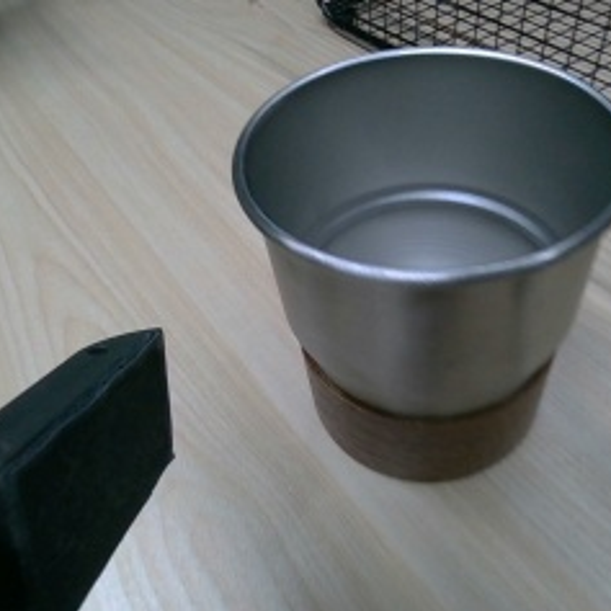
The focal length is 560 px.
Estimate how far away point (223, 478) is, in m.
0.157
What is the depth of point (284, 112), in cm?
13.0
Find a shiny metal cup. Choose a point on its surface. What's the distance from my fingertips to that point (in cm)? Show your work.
Where the fingertips would meet: at (414, 341), depth ≈ 11.2 cm
Shiny metal cup: at (436, 161), depth ≈ 15.3 cm
Ahead = object depth - fingertip depth = 15.3 - 11.2 = 4.1 cm
Right of the fingertips ≈ 0.9 cm
Down from the fingertips ≈ -4.7 cm
Total distance = √(ahead² + right² + down²) = √(4.1² + 0.9² + (-4.7)²) = 6.3 cm
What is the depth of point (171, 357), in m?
0.187
